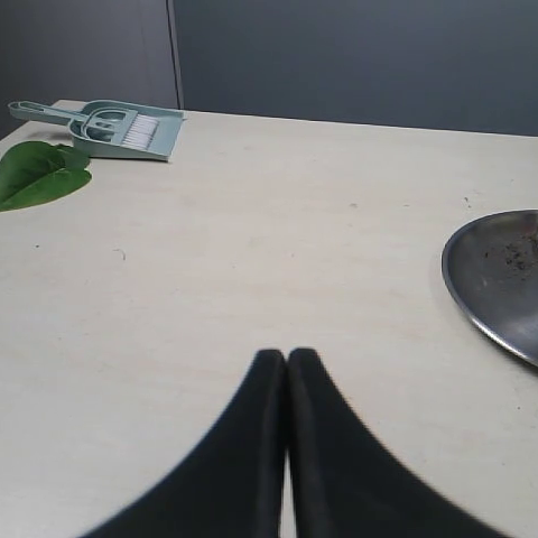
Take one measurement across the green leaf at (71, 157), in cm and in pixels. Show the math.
True size: about 3.1 cm
Edge pixels: (59, 152), (86, 165)
Size in the image = sqrt((86 - 59)^2 + (165 - 152)^2) = 30 px
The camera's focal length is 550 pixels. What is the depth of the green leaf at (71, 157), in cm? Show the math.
Distance = focal length * true size / size in the image = 550 * 3.1 / 30 = 56.8 cm
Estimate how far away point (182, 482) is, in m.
0.07
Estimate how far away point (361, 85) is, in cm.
92.5
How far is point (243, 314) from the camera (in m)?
0.39
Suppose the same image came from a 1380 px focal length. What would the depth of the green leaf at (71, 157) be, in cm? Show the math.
Distance = focal length * true size / size in the image = 1380 * 3.1 / 30 = 142.6 cm
